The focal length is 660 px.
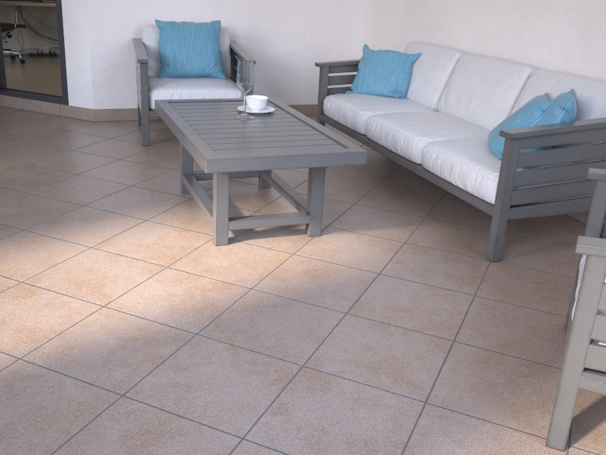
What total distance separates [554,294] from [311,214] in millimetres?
1112

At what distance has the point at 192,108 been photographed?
3.54 meters

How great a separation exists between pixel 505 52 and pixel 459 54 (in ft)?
0.95

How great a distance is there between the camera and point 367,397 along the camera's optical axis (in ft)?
6.53

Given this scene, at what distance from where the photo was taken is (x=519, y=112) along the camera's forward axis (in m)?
3.10

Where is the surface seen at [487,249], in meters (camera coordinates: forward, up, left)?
(3.02, -0.10, -0.83)

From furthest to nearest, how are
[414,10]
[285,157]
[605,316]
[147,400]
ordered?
[414,10] > [285,157] > [147,400] > [605,316]

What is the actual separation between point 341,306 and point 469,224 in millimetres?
1216

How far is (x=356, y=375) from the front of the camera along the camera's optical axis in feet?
6.88

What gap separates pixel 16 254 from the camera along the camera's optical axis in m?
2.79

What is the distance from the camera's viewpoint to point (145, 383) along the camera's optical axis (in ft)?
6.53

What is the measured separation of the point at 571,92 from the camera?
10.5 ft

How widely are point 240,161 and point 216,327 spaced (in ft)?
2.31

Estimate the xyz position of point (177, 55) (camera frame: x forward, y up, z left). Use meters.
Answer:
(4.75, 1.24, 0.91)

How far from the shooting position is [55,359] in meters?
2.08

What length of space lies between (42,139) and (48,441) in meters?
3.32

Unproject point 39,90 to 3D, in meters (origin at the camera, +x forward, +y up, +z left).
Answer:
(6.81, 1.42, 2.74)

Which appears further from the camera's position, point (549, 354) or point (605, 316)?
point (549, 354)

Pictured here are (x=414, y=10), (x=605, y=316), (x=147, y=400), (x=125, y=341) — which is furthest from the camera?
(x=414, y=10)

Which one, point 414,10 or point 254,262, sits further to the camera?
point 414,10

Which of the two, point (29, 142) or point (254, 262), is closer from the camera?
point (254, 262)

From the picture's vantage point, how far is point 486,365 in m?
2.20

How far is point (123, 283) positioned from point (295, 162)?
85 cm
